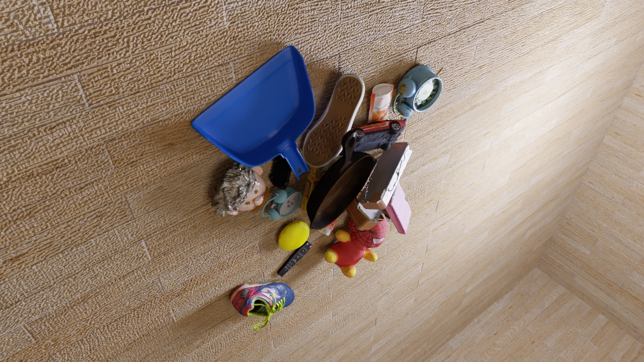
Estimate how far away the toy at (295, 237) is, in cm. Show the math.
Opposite edges: (278, 235), (309, 235)
True size ~ 8.0 cm
Size in pixels = 309 - 278 = 31 px
Focal length ~ 460 px
Depth = focal length * true size / size in pixels = 460 * 8.0 / 31 = 118.7 cm
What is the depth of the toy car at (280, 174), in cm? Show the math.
Opposite edges: (284, 158), (276, 187)
True size ~ 6.8 cm
Size in pixels = sqrt((284 - 276)**2 + (187 - 158)**2) = 30 px
Depth = focal length * true size / size in pixels = 460 * 6.8 / 30 = 104.3 cm
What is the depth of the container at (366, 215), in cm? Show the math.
Opposite edges: (346, 208), (378, 222)
True size ~ 9.9 cm
Size in pixels = sqrt((378 - 346)**2 + (222 - 208)**2) = 35 px
Depth = focal length * true size / size in pixels = 460 * 9.9 / 35 = 130.1 cm
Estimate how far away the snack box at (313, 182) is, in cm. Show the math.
Opposite edges: (338, 155), (304, 210)
True size ~ 16.4 cm
Size in pixels = sqrt((338 - 304)**2 + (210 - 155)**2) = 65 px
Depth = focal length * true size / size in pixels = 460 * 16.4 / 65 = 116.1 cm
